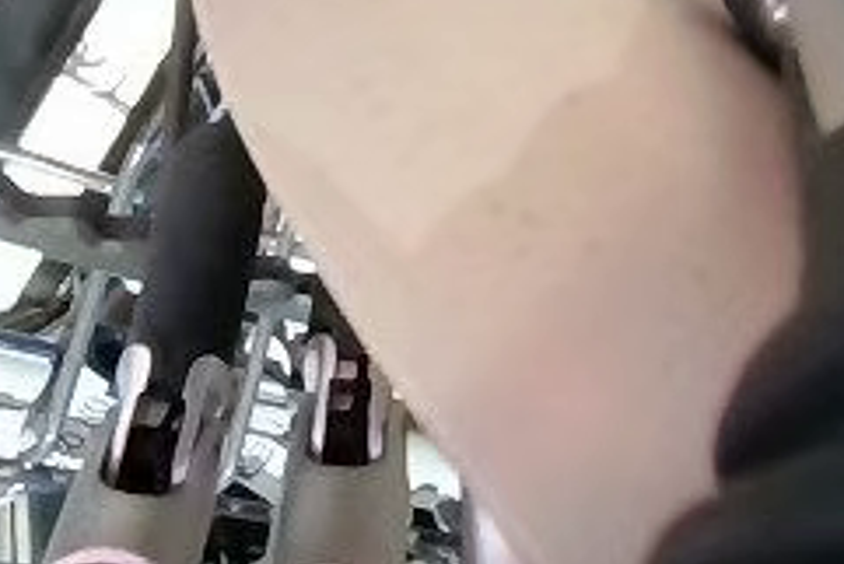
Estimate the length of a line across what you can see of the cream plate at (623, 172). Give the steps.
Real size ≈ 3.7 cm
Edge pixels: (360, 339), (769, 81)
Size in the image = √((769 - 360)² + (339 - 81)²) = 484 px
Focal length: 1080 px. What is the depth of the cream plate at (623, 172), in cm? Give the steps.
Depth = focal length · real size / size in the image = 1080 · 3.7 / 484 = 8.3 cm
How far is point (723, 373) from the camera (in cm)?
6.8
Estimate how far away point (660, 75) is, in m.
0.08
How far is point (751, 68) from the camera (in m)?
0.08
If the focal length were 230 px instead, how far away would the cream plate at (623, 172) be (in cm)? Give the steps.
Depth = focal length · real size / size in the image = 230 · 3.7 / 484 = 1.8 cm
